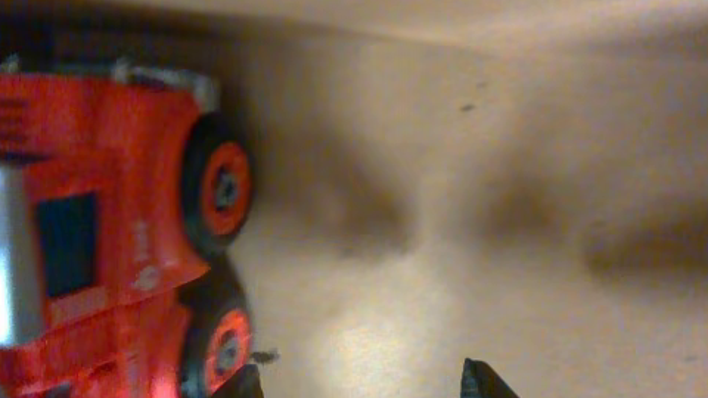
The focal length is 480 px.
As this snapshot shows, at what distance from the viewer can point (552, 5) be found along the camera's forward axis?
0.113m

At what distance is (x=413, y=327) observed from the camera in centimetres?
13.3

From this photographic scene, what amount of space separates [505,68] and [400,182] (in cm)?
3.8

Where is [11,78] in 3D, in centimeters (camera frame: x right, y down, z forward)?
(-7.4, -2.6, 10.3)

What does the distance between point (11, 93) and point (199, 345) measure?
0.074 meters

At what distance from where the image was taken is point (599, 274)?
121 mm

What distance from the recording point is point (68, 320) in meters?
0.095

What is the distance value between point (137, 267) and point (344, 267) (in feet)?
0.177

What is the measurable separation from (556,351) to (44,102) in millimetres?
137

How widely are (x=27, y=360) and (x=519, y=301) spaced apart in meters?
0.114

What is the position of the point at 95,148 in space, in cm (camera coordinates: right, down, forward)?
(-5.5, -1.1, 10.2)

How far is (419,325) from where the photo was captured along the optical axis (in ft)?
0.436

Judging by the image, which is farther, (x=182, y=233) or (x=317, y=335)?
(x=317, y=335)

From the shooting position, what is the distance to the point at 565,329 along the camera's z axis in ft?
0.410

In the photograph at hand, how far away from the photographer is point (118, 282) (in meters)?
0.105

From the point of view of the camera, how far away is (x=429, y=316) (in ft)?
0.433

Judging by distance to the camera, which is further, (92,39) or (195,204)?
(92,39)

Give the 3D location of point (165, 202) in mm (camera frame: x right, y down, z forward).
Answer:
(-44, 1, 112)

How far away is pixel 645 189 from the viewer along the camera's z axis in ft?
0.380

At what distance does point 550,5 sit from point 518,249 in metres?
0.060
